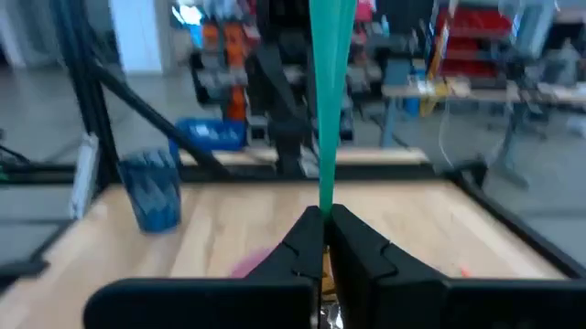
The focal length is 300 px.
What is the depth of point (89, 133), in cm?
53.8
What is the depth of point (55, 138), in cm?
297.6
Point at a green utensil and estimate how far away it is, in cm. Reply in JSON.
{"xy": [332, 13], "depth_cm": 8.5}
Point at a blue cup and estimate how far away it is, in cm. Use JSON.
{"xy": [147, 169], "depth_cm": 42.4}
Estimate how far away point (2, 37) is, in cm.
437.6
